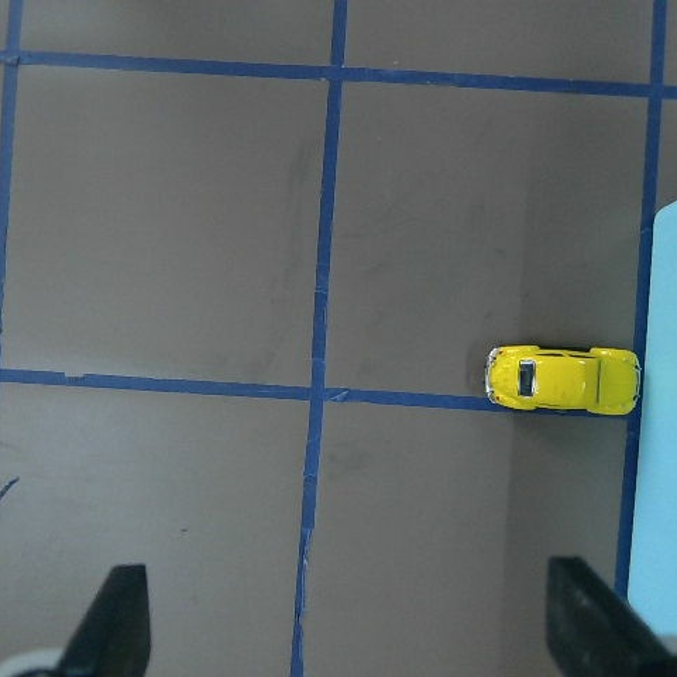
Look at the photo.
Q1. Suppose you drive the end effector forward by 40 centimetres. Would you still come up short of the yellow beetle car? Answer yes or no.
A1. no

Q2. What lateral offset do the fingertips have to make up to be aligned with the yellow beetle car, in centimetres? Use a full sentence.
A2. Lining my fingers up with the yellow beetle car takes a sideways move of 14.9 centimetres right.

